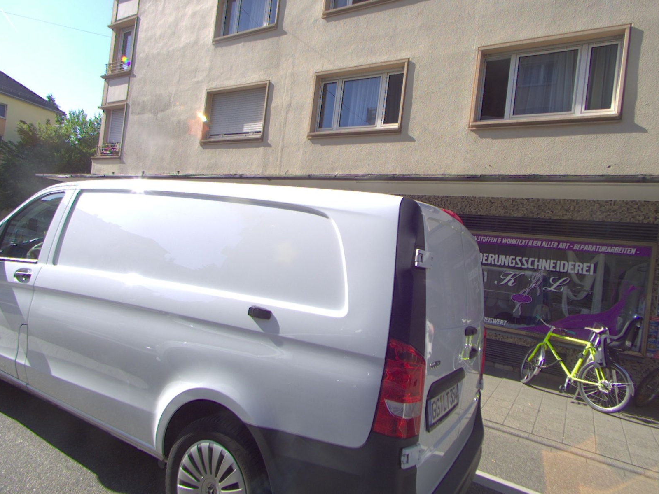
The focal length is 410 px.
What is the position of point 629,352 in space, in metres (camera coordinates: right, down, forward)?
(3.98, 1.34, 5.31)

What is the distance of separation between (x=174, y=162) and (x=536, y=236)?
9.86 metres

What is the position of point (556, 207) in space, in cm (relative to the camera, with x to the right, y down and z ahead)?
(377, -63, 675)

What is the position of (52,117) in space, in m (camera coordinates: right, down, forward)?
(-27.61, -12.36, 41.08)

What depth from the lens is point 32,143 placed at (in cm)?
3420

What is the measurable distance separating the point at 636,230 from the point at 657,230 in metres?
0.25

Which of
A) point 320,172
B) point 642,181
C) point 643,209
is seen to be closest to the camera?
point 642,181

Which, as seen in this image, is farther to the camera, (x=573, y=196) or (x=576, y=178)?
(x=573, y=196)

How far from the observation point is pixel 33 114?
39.7 meters

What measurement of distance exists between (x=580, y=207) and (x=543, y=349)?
2285mm

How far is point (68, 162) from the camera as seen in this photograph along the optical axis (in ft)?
113

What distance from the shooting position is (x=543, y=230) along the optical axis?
22.5 ft

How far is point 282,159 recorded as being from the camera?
9.86 m

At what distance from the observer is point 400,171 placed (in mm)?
8258

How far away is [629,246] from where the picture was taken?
19.9ft

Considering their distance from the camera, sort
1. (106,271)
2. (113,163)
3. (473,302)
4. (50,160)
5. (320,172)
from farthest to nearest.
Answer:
(50,160), (113,163), (320,172), (106,271), (473,302)

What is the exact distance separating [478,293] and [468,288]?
30 centimetres

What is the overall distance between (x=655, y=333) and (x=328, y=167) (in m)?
6.52

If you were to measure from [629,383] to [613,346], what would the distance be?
18.3 inches

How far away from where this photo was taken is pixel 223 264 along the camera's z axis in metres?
2.18

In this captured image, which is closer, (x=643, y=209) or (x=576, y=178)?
(x=576, y=178)

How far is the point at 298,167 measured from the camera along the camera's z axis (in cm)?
960
